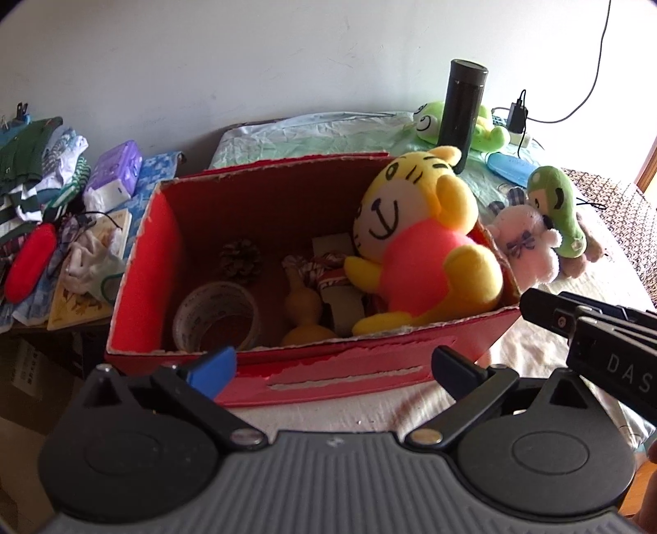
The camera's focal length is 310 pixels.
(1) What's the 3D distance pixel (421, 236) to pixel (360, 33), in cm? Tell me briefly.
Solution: Between pixel (421, 236) and pixel (360, 33), the distance is 55.5 cm.
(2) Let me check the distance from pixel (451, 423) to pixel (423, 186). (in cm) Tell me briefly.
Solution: From pixel (451, 423) to pixel (423, 186) it is 20.8 cm.
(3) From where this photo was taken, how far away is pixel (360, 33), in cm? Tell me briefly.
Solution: In camera coordinates, pixel (360, 33) has a depth of 50.8 cm.
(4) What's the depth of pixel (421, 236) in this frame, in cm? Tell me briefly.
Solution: Pixel (421, 236) appears at a camera distance of 23.8 cm.
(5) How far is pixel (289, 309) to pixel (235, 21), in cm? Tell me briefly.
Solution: Taking depth into account, pixel (289, 309) and pixel (235, 21) are 59.6 cm apart.
